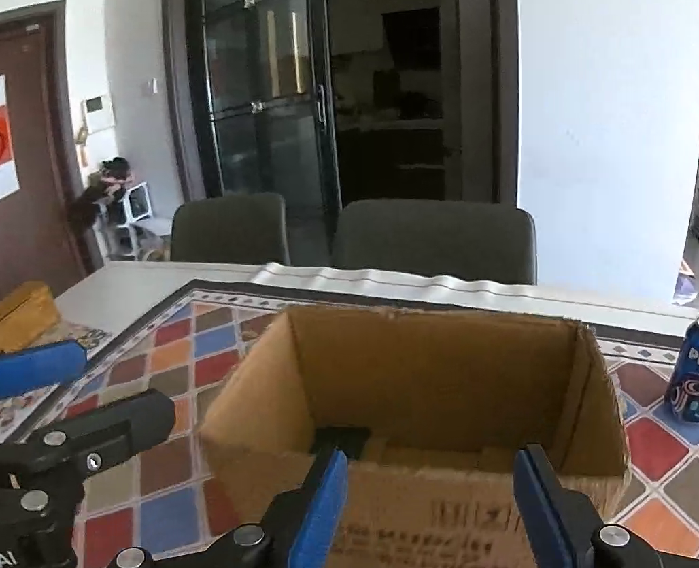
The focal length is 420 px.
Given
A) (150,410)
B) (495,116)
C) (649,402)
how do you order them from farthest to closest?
(495,116), (649,402), (150,410)

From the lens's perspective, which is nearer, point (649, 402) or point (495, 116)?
point (649, 402)

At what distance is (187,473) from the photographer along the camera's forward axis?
37.5cm

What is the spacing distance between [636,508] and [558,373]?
14.6cm

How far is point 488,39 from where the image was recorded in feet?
4.015

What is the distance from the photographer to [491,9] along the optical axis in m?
1.119

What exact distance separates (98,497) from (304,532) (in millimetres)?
420

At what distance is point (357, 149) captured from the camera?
2434 mm

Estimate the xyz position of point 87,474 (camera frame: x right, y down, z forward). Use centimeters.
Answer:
(-7.6, 4.8, 9.1)

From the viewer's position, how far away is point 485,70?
4.216 feet

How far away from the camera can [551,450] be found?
12.11 inches

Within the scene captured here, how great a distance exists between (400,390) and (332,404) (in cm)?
6.9

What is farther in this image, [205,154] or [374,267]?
[205,154]

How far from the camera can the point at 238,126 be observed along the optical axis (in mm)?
1824

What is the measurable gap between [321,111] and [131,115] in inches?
45.55

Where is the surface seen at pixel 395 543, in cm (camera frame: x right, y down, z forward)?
(2.1, 14.7, 20.5)

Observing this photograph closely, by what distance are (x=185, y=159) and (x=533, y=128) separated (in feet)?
5.089

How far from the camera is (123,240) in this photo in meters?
2.060

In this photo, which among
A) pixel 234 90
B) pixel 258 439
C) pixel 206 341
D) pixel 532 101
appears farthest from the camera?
pixel 234 90

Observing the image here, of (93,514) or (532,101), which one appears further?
(532,101)

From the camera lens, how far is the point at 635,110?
38.66 inches

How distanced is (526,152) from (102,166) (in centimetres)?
211.1

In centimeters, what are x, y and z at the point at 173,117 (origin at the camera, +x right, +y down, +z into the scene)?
(-87.6, -81.7, 180.3)
